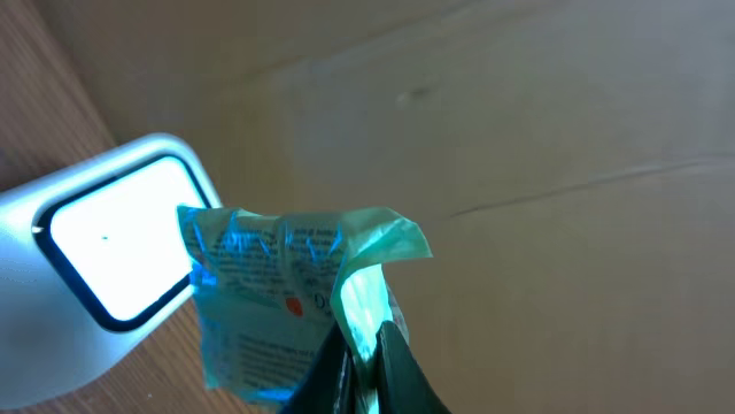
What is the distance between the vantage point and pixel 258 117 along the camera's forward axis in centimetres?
28.9

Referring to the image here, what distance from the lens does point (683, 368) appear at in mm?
325

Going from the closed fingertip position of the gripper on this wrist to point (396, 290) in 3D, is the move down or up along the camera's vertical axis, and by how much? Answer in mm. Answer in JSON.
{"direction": "down", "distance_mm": 42}

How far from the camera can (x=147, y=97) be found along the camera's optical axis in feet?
0.959

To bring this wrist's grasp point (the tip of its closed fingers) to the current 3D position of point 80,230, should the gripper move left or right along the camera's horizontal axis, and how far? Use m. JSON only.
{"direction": "left", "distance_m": 0.132}

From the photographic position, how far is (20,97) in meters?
0.229

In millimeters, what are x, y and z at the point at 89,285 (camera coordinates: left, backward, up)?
(128, -172, -38)

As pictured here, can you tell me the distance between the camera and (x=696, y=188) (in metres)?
0.266

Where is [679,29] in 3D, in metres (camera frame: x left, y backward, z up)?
(-0.198, -0.232, 0.110)

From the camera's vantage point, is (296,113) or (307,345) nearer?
(307,345)

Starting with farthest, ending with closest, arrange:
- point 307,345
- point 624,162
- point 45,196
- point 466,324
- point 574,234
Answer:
point 466,324
point 574,234
point 624,162
point 45,196
point 307,345

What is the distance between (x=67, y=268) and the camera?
16.4 centimetres

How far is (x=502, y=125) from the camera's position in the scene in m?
0.271

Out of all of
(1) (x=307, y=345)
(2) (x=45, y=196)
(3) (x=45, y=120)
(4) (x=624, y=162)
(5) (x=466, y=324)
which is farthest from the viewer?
(5) (x=466, y=324)

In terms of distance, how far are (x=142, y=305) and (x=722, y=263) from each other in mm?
402

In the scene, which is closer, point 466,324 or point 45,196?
point 45,196

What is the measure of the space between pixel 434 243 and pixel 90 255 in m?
0.235

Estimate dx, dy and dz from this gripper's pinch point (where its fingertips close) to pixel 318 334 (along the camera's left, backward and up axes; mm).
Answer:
(13, -10, -1)

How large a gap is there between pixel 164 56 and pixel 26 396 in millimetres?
229

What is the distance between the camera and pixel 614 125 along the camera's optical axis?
0.848 ft

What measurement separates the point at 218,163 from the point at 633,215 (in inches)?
12.93

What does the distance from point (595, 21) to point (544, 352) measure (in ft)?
0.905

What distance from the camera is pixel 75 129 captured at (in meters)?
0.259

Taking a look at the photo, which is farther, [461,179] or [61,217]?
[461,179]

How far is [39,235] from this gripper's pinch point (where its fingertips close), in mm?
154

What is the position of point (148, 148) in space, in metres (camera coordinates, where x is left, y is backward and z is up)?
(0.119, -0.205, 0.031)

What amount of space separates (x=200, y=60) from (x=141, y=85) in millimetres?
55
